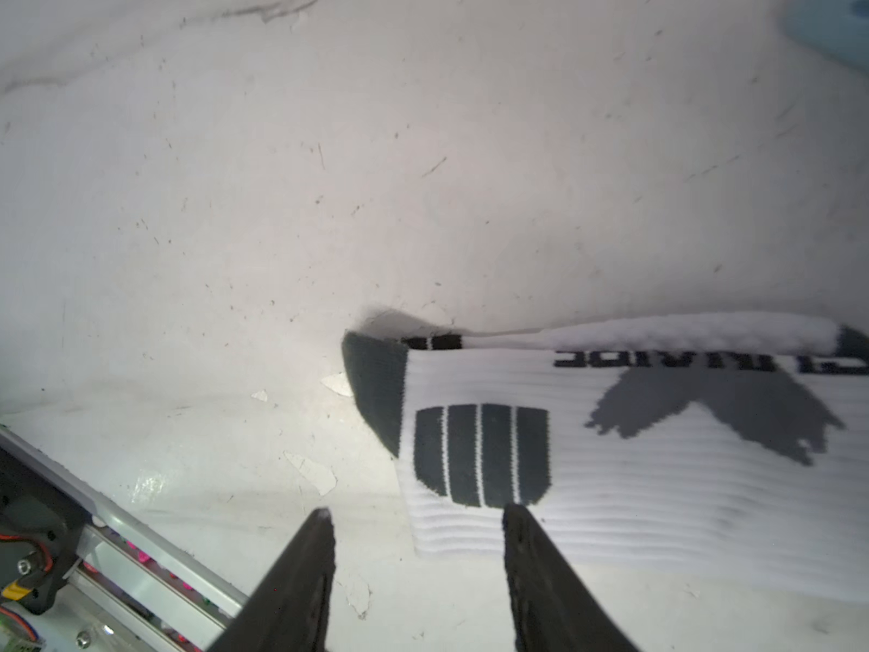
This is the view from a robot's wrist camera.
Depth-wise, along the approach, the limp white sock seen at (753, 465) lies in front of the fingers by 3.0 centimetres.
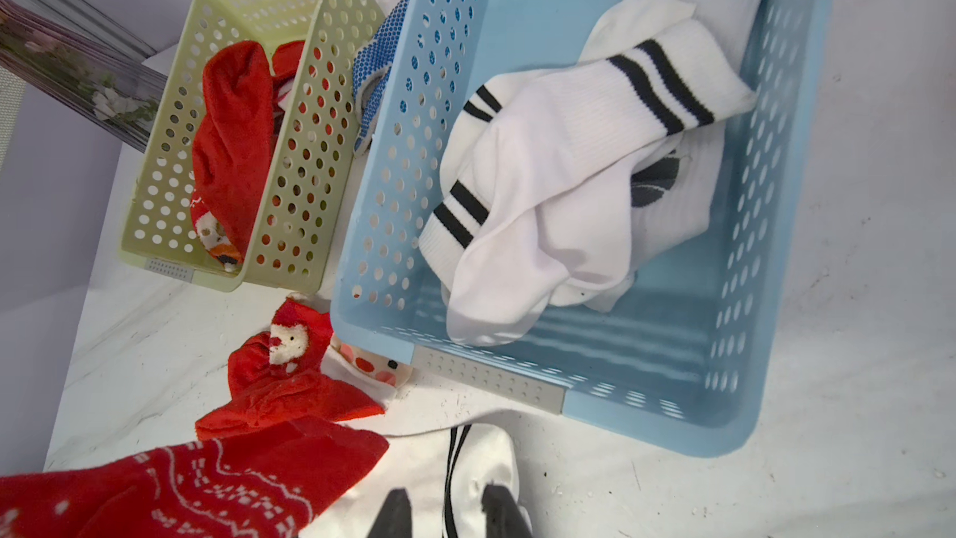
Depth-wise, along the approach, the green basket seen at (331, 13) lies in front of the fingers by 31.6 centimetres.
